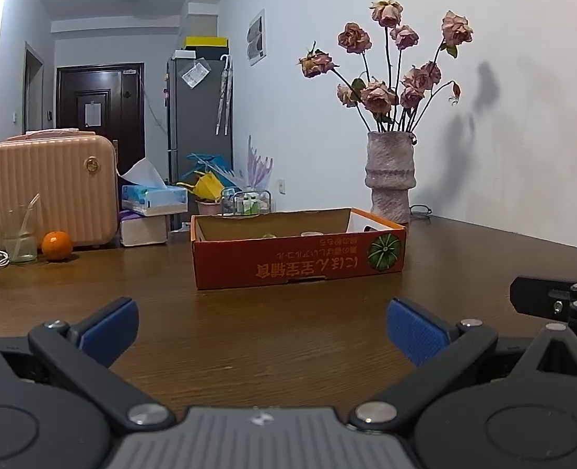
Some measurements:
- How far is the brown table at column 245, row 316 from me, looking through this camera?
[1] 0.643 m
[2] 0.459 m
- [2] 0.459 m
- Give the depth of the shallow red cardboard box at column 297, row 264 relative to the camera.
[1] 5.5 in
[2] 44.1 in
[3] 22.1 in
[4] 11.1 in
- [3] 22.1 in
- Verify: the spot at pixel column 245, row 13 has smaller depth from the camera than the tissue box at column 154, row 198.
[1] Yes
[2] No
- [2] No
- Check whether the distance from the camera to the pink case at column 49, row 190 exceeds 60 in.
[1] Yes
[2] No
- [2] No
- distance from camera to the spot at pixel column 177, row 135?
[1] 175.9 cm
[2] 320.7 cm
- [2] 320.7 cm
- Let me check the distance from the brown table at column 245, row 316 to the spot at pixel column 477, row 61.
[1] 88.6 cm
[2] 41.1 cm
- [1] 88.6 cm
